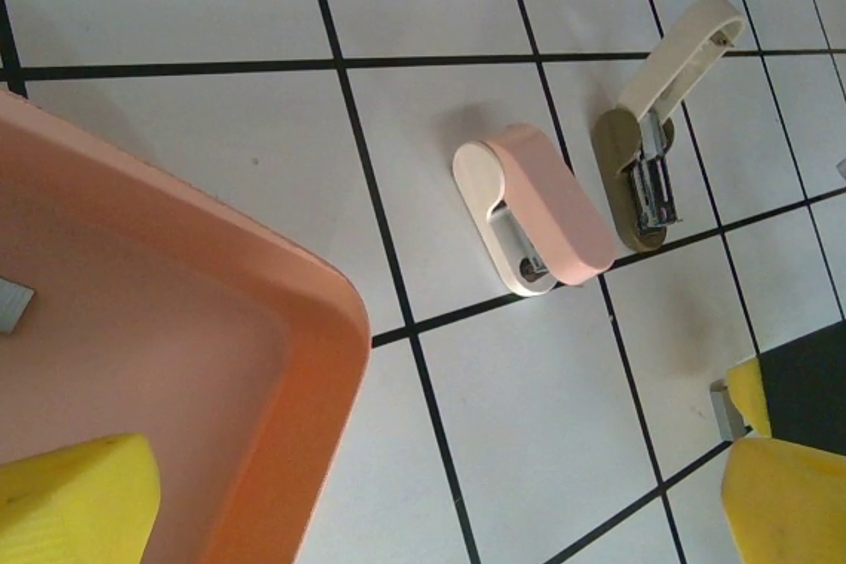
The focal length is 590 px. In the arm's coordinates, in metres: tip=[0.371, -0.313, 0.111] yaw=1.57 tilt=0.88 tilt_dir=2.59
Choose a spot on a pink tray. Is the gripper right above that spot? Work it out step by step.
Pink tray: pixel (278, 383)
Where the gripper would land: (288, 441)
Offset right in the picture ≈ 0.004 m
Offset up in the picture ≈ 0.016 m
Picture right, in the arm's axes = (cos(yaw), sin(yaw)) = (cos(1.57), sin(1.57)) = (0.001, 1.000)
Picture up, in the arm's axes = (-sin(yaw), cos(yaw)) = (-1.000, 0.001)
Move = offset right * picture right + offset up * picture up = 0.004 * (0.001, 1.000) + 0.016 * (-1.000, 0.001) = (-0.016, 0.004) m
New position = tip + move = (0.371, -0.313) + (-0.016, 0.004) = (0.355, -0.309) m
Distance to move = sqrt((-0.016)^2 + 0.004^2) = 0.016 m
Lined up (within 0.02 m)? 0.016 < 0.02, so yes
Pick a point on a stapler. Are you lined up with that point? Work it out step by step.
Stapler: pixel (646, 174)
Where the gripper would land: (288, 441)
Offset right in the picture ≈ 0.160 m
Offset up in the picture ≈ 0.110 m
Picture right, in the arm's axes = (cos(yaw), sin(yaw)) = (cos(1.57), sin(1.57)) = (0.001, 1.000)
Picture up, in the arm's axes = (-sin(yaw), cos(yaw)) = (-1.000, 0.001)
Move = offset right * picture right + offset up * picture up = 0.160 * (0.001, 1.000) + 0.110 * (-1.000, 0.001) = (-0.110, 0.160) m
New position = tip + move = (0.371, -0.313) + (-0.110, 0.160) = (0.261, -0.153) m
Distance to move = sqrt((-0.110)^2 + 0.160^2) = 0.194 m
Lined up (within 0.02 m)? 0.194 >= 0.02, so no
